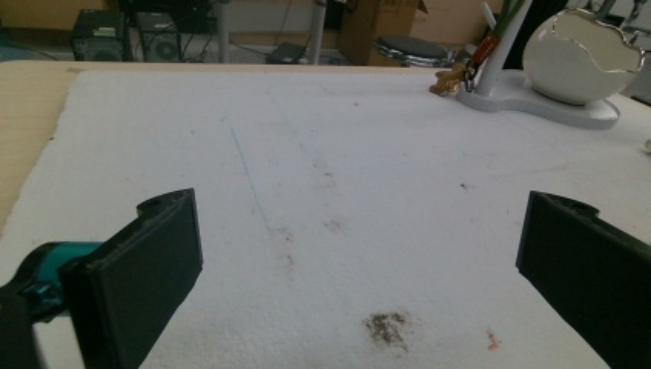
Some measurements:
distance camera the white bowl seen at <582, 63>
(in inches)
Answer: 15.8 inches
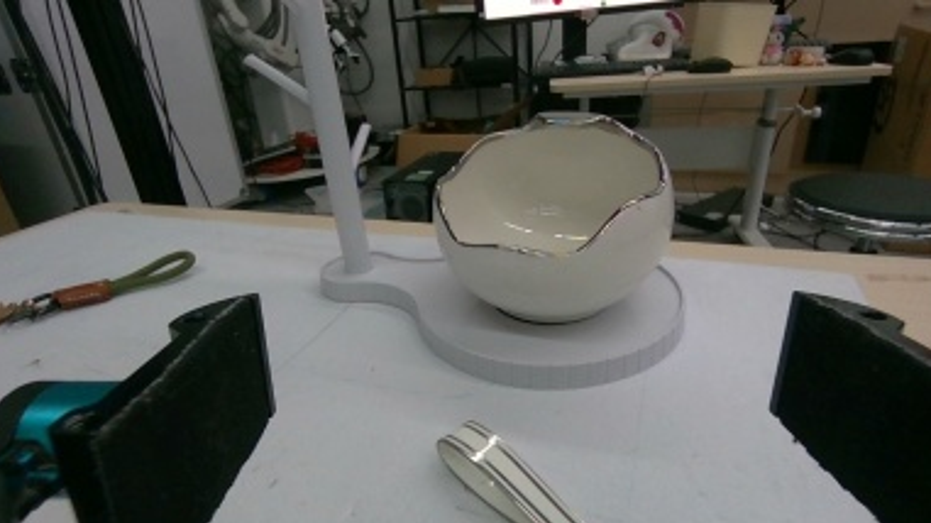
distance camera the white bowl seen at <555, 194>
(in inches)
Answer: 13.8 inches
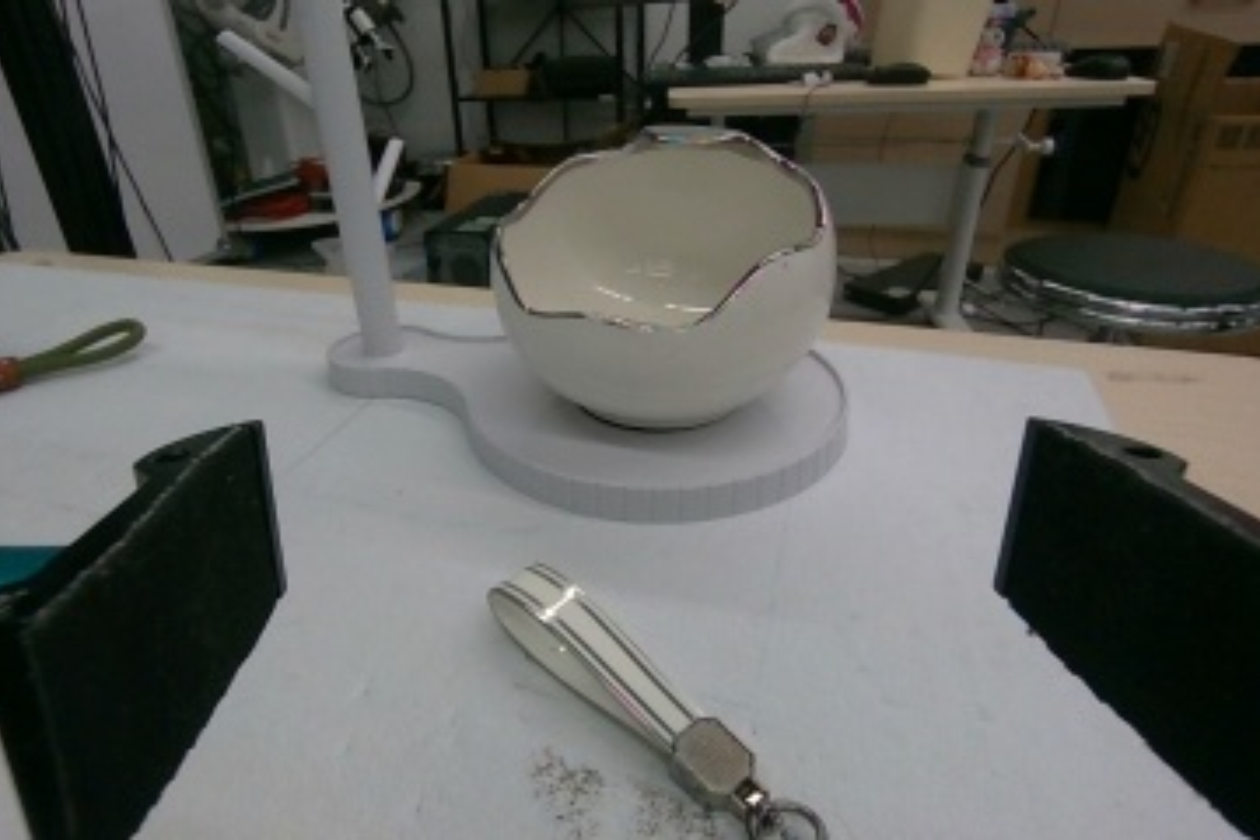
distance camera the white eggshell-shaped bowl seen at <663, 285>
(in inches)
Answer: 13.9 inches
